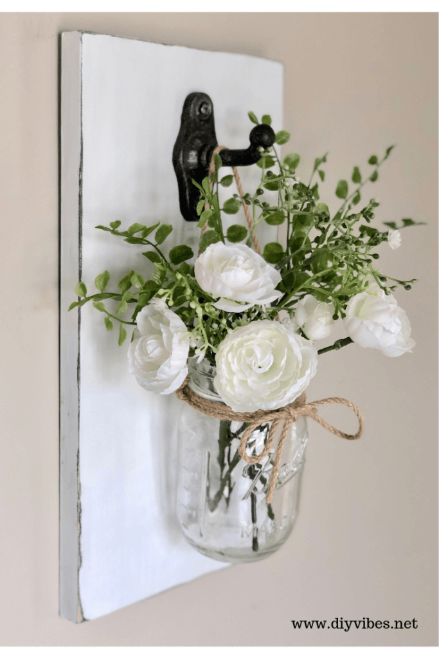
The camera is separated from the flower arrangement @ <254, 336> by 494mm.
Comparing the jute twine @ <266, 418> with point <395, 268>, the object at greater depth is point <395, 268>.
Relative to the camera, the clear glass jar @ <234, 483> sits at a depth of 573mm.
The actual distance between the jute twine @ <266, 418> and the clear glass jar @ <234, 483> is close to 64mm.
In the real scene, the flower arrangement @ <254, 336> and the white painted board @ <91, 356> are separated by 110mm, point to point.
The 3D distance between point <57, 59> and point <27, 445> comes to 233mm.
